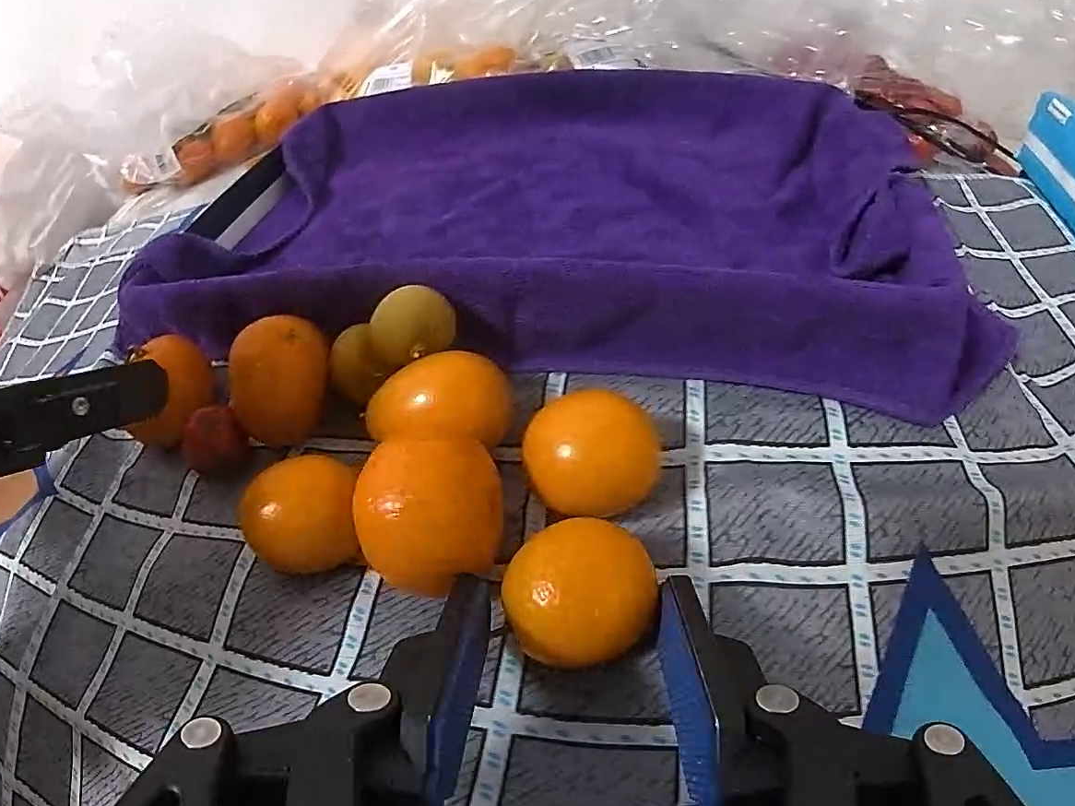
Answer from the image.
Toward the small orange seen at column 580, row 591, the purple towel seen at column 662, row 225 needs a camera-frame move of 35mm left, 117mm down and 116mm back.
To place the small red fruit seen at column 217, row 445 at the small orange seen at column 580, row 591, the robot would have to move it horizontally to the right in the image.
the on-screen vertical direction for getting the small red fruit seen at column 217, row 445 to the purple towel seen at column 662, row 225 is up
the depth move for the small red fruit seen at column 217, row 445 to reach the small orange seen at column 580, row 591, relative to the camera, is closer
